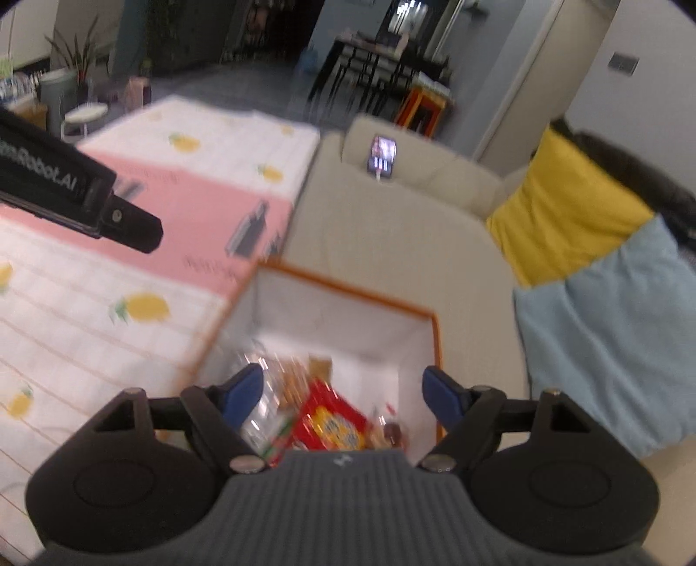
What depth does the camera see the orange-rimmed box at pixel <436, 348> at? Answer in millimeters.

Roughly 329 mm from the viewpoint.

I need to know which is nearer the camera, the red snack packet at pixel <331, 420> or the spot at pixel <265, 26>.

The red snack packet at pixel <331, 420> is closest.

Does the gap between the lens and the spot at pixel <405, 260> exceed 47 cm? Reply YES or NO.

YES.

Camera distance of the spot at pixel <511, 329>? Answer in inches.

Roughly 23.0 in from the viewpoint.

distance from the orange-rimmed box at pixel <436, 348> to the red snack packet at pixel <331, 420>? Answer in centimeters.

Roughly 13.0 cm in a straight line.

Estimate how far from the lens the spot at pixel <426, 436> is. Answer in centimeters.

It's about 27.1 cm away.

